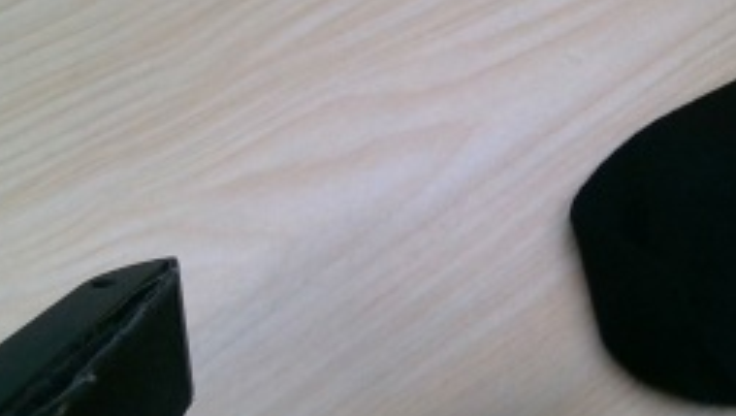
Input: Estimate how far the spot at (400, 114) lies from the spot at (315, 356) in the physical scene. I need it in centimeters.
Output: 7.1
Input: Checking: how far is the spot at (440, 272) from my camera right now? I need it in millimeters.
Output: 159
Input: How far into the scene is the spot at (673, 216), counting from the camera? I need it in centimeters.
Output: 15.8
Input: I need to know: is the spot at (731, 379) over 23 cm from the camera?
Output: No.
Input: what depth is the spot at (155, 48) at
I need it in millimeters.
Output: 199
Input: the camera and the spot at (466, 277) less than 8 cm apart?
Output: No.
